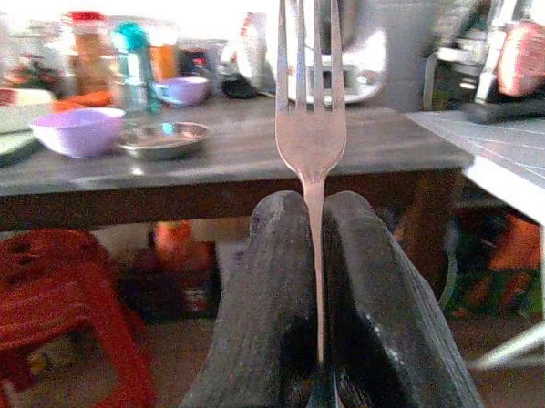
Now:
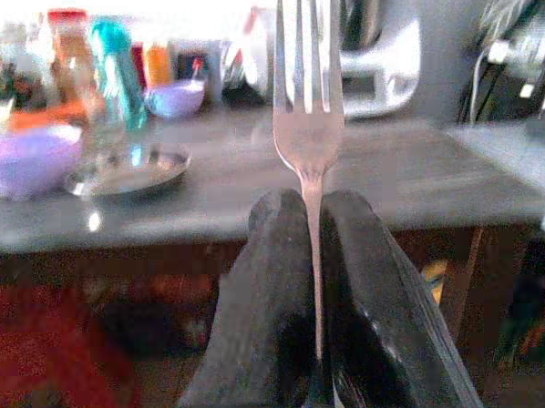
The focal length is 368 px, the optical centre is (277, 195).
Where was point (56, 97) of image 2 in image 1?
[75, 87]
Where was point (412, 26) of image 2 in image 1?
[378, 34]
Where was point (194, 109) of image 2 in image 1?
[199, 98]
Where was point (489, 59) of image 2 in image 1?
[439, 59]
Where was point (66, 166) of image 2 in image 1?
[113, 134]
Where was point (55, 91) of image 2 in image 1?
[74, 81]
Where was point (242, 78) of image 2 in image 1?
[238, 72]
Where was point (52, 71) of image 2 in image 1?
[72, 64]
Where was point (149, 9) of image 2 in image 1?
[157, 12]
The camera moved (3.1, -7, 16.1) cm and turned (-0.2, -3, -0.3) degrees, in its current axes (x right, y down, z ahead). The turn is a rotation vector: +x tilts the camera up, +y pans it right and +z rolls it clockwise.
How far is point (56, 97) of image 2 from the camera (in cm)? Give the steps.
Same point in image 1: (75, 87)
Lens distortion: small
Corrected for the turn = (75, 87) rotated by (0.2, 3, 0.3) degrees = (100, 88)
Disparity in x = 100 - 56 = 44 px
Pixels from centre = 100 - 277 = -177 px
Depth = (focal length * move right - pixels from centre * move ahead) / disparity = (368 * 3.1 - (-177) * 16.1) / 44 = (1140.8 - (-2849.7)) / 44 = 3990.5 / 44 = 90.7 cm
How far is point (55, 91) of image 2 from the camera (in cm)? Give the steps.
Same point in image 1: (74, 81)
Lens distortion: small
Corrected for the turn = (74, 81) rotated by (0.2, 3, 0.3) degrees = (99, 82)
Disparity in x = 99 - 55 = 44 px
Pixels from centre = 99 - 277 = -178 px
Depth = (focal length * move right - pixels from centre * move ahead) / disparity = (368 * 3.1 - (-178) * 16.1) / 44 = (1140.8 - (-2865.8)) / 44 = 4006.6 / 44 = 91.1 cm
